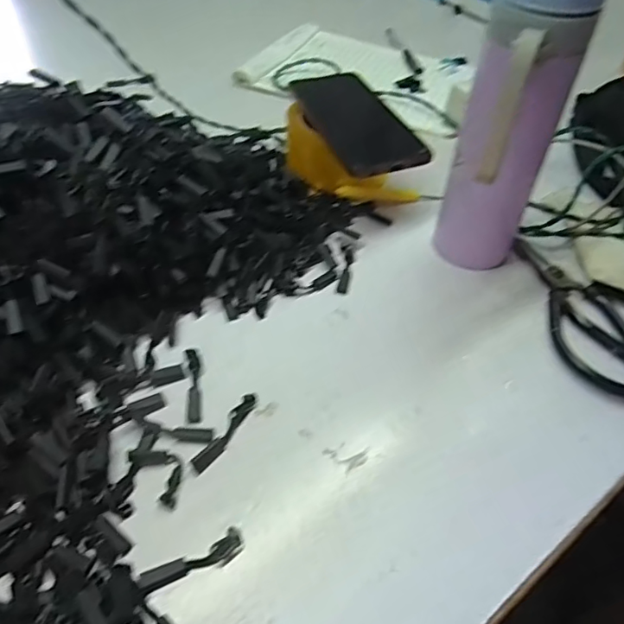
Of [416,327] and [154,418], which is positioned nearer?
[154,418]

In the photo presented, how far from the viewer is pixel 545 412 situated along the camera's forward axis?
1.187 ft

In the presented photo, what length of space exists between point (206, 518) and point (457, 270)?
0.275m

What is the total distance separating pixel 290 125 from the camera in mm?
499

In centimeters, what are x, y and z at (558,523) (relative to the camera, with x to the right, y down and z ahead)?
(14.2, 12.2, 31.2)

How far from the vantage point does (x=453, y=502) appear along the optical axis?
1.032ft

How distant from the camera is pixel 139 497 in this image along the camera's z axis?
0.307 meters

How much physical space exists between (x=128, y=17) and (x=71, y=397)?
2.389 feet

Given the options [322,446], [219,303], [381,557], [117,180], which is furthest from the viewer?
[219,303]

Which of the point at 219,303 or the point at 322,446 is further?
the point at 219,303

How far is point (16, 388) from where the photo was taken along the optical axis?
1.046 feet

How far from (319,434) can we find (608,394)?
198 millimetres

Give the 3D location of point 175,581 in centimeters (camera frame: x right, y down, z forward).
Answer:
(-7.0, 13.9, 27.9)

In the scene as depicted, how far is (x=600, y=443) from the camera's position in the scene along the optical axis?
34.2cm

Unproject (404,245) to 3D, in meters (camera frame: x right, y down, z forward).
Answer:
(0.079, -0.057, 0.462)

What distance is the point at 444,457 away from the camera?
332mm

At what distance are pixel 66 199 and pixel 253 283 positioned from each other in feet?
0.464

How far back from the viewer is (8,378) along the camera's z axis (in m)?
0.322

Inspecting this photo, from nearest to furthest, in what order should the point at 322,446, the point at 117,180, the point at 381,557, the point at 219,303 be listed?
the point at 381,557
the point at 322,446
the point at 117,180
the point at 219,303

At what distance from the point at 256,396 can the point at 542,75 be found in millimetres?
264

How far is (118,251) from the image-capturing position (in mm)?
362

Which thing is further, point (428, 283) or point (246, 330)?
point (428, 283)

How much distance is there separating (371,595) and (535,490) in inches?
4.74
